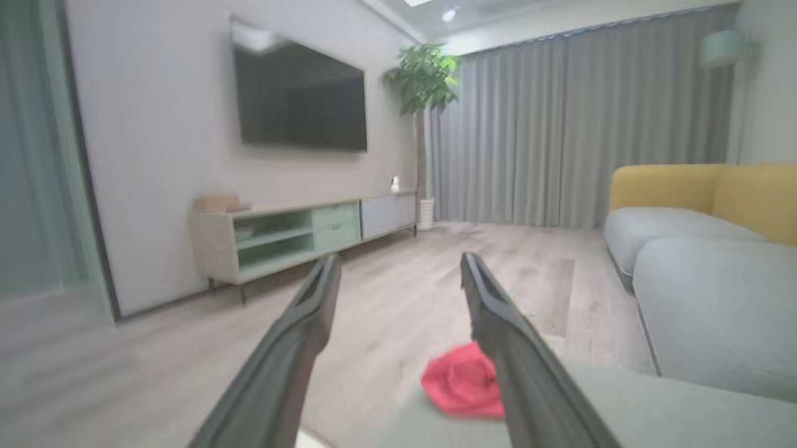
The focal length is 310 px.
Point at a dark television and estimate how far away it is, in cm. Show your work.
Location: (299, 99)
Edge pixels: (295, 146), (302, 45)
Size in pixels = √((302 - 295)² + (146 - 45)²) = 101 px
Physical size ≈ 70.3 cm
Distance from the camera = focal length × physical size / size in pixels = 310 × 70.3 / 101 = 215.8 cm
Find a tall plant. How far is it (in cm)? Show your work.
Location: (427, 75)
Edge pixels: (420, 44), (420, 197)
Size in pixels = 197 - 44 = 153 px
Physical size ≈ 156.4 cm
Distance from the camera = focal length × physical size / size in pixels = 310 × 156.4 / 153 = 316.9 cm
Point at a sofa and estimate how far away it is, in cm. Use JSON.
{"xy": [703, 186], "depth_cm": 209.4}
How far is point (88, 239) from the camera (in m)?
1.41
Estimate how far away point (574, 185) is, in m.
3.29
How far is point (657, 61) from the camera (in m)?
2.75
